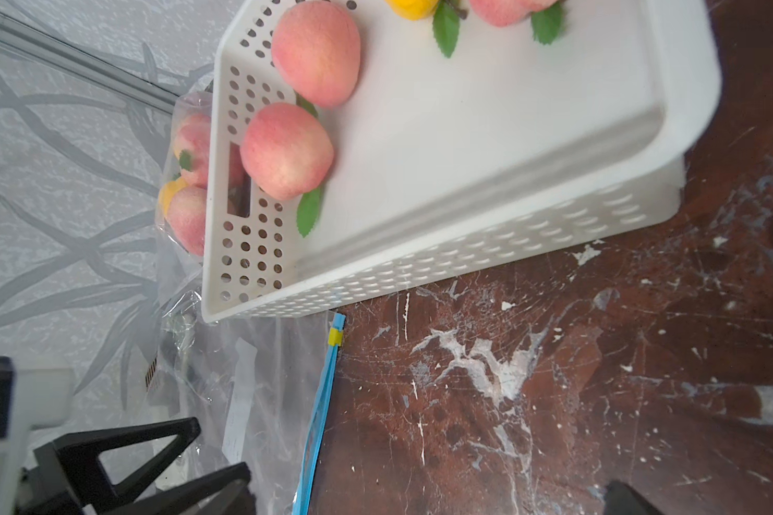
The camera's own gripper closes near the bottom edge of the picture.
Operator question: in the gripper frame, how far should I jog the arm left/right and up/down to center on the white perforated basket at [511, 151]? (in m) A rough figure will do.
Go 0.05 m right and 0.07 m up.
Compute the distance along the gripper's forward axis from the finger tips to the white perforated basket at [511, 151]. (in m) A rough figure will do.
0.16 m along the approach axis.
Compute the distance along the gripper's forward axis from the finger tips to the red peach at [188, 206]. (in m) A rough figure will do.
0.35 m along the approach axis.
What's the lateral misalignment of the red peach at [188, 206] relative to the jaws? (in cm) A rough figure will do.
About 28 cm left, I think.
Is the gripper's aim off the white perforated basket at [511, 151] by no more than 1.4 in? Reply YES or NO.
NO
